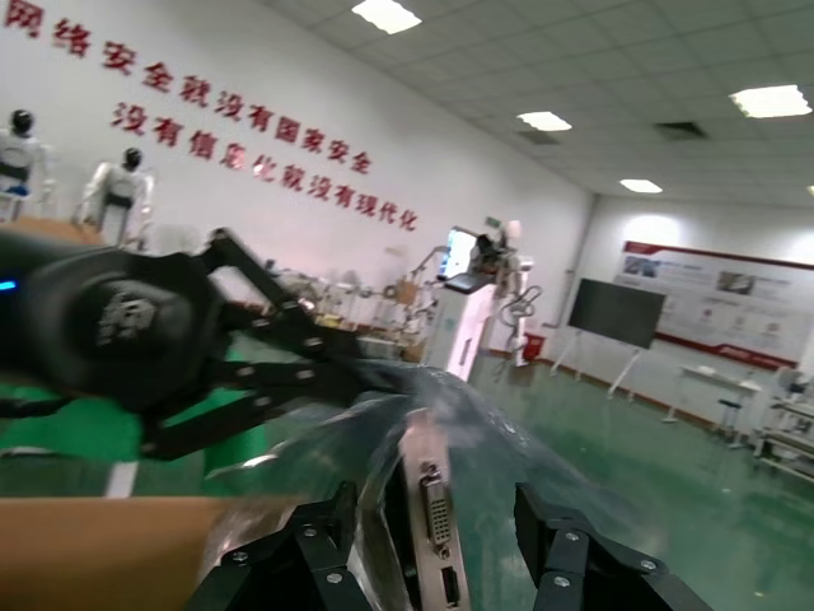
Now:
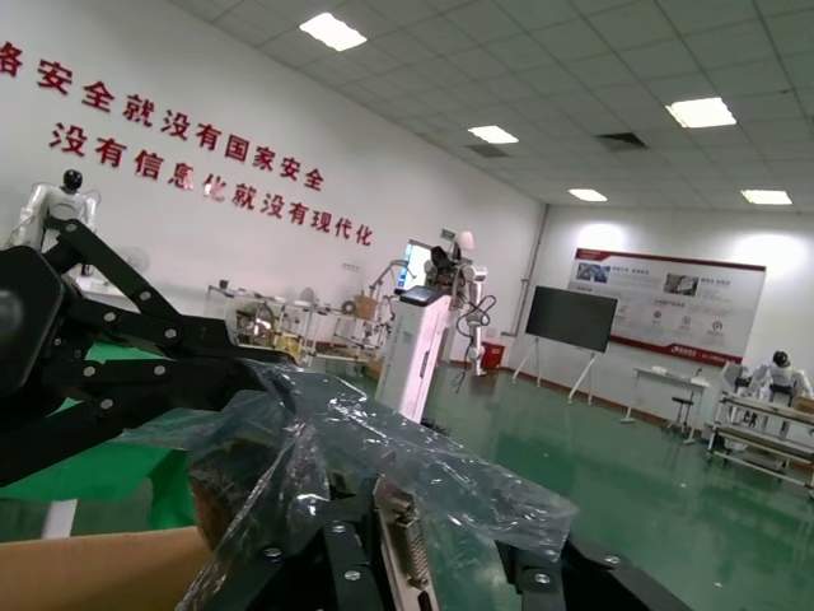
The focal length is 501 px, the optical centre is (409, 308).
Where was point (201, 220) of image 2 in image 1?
[250, 200]
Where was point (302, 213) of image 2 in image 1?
[348, 196]
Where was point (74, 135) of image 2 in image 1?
[135, 114]
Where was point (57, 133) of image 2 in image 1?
[120, 112]
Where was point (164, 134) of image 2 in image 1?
[218, 115]
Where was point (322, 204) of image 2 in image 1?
[368, 187]
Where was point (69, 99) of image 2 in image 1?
[131, 80]
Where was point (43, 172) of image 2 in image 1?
[105, 150]
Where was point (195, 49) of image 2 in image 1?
[250, 30]
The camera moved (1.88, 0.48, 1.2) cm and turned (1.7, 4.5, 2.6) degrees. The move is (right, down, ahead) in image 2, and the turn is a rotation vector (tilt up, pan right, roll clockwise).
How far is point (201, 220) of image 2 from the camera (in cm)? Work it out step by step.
Same point in image 1: (250, 200)
Lens distortion: small
With the camera's turn undone = (250, 200) rotated by (-1.7, -4.5, -2.6) degrees = (202, 221)
Shift in x = 202 - 201 = 1 px, too small to triangulate
Estimated depth ~ 548.9 cm
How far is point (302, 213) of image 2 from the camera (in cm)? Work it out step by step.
Same point in image 1: (348, 196)
Lens distortion: small
With the camera's turn undone = (348, 196) rotated by (-1.7, -4.5, -2.6) degrees = (303, 214)
Shift in x = 303 - 302 = 1 px, too small to triangulate
Estimated depth ~ 615.0 cm
